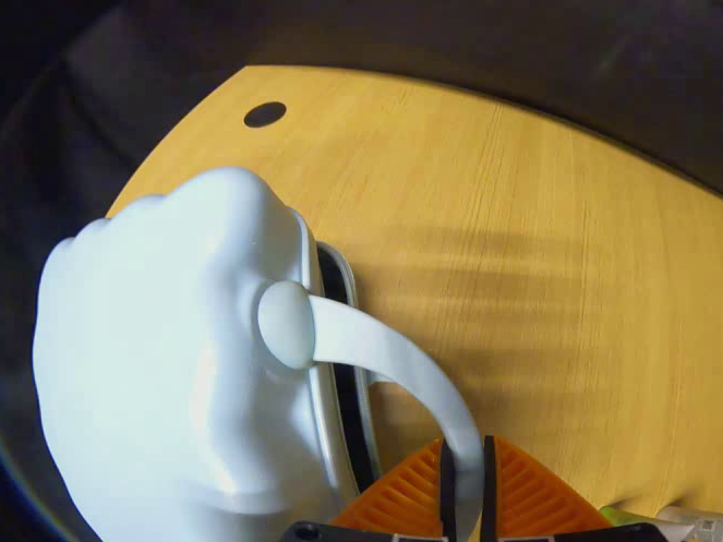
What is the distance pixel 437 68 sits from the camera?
0.386 m

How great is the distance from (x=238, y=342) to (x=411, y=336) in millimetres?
200

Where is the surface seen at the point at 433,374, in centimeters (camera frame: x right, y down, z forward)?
(2.3, 3.9, 11.1)

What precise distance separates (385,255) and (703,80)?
0.435 m

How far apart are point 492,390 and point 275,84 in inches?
20.26

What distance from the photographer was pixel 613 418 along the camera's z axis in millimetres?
227

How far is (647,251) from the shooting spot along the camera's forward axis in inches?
11.54

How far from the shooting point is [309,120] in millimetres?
392

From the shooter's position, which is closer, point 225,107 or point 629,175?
point 629,175

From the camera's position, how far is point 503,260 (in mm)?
299

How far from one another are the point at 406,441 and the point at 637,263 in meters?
0.314

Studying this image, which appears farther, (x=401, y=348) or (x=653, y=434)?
(x=653, y=434)

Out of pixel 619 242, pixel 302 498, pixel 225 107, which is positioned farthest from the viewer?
pixel 225 107

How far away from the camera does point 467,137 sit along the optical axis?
0.364 metres

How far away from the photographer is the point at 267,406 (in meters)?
0.095

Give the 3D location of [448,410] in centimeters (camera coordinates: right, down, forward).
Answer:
(2.7, 5.4, 10.7)

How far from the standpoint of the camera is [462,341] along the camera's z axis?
0.890ft

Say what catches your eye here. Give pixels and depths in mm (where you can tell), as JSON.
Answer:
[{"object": "skin care tube", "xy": [705, 530], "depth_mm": 96}, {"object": "wooden table", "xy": [606, 318], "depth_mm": 267}, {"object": "white hard-shell suitcase", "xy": [159, 396]}]
